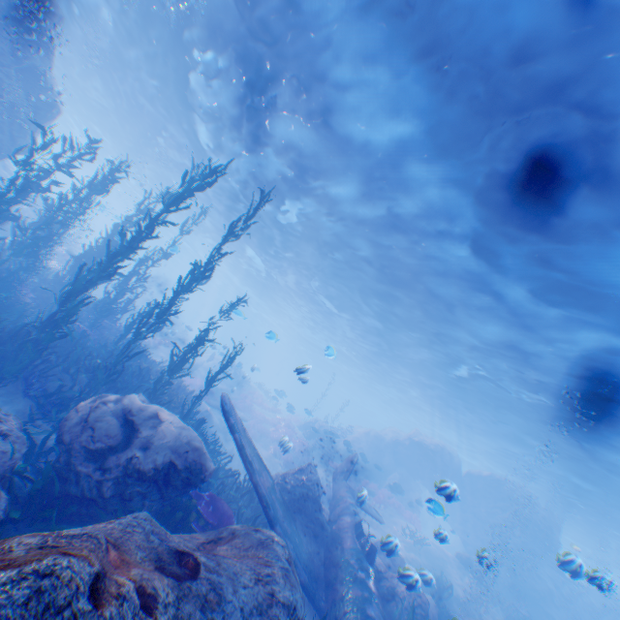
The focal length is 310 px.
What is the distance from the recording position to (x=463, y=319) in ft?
56.0

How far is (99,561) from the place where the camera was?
2.19 m

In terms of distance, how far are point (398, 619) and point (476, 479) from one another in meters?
23.0

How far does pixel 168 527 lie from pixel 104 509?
138cm

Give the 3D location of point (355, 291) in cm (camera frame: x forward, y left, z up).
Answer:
(2325, -338, 142)

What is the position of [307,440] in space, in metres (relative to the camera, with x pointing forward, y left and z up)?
(27.20, 0.21, -11.43)

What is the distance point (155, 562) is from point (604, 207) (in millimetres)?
12113

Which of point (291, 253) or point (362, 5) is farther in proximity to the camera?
point (291, 253)

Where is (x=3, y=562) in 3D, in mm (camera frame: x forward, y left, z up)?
(1770, 1750, -1441)

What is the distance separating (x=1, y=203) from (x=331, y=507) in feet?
50.0

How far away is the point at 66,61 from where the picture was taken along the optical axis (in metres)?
22.8

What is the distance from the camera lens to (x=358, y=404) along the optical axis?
77.2m

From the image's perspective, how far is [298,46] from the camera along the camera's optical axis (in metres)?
10.2

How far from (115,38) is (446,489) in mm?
24979

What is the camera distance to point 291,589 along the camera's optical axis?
13.0ft

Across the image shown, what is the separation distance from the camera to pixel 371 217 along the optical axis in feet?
49.3

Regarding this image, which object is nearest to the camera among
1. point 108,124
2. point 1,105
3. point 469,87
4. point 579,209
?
point 469,87

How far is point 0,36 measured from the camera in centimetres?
1091

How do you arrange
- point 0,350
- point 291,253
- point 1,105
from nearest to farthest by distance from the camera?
1. point 0,350
2. point 1,105
3. point 291,253

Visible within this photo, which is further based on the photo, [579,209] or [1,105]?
[1,105]

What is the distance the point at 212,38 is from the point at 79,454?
14.9 meters

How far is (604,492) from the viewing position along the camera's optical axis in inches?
949

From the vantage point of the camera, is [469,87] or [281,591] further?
[469,87]
